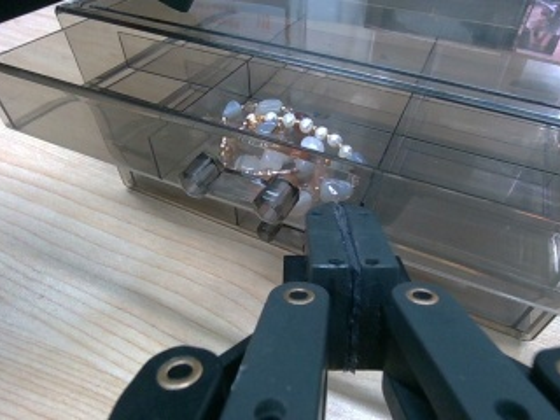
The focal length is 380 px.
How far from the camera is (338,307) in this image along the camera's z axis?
80 millimetres

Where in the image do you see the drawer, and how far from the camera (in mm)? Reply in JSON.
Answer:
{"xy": [301, 188], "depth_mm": 123}

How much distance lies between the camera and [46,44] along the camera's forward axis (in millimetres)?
170

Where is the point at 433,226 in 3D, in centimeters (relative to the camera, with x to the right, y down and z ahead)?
(4.1, 0.4, 10.0)

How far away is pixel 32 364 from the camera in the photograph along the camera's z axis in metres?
0.165

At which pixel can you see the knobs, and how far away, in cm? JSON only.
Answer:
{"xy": [275, 200], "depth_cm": 12.3}

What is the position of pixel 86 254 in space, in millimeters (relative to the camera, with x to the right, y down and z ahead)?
(-101, 24, 206)

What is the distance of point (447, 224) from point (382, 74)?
0.047m

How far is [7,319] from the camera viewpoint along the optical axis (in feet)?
0.592

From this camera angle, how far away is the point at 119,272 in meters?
0.197

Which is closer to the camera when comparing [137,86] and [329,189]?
[329,189]

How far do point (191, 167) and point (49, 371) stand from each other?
0.356 feet

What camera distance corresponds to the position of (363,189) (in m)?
0.106

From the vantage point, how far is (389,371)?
7.6 cm

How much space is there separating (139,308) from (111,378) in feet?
0.106

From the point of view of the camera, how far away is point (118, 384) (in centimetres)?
15.8

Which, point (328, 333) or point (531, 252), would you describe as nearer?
point (328, 333)

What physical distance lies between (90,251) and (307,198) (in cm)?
13.9

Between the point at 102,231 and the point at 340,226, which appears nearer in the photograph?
the point at 340,226
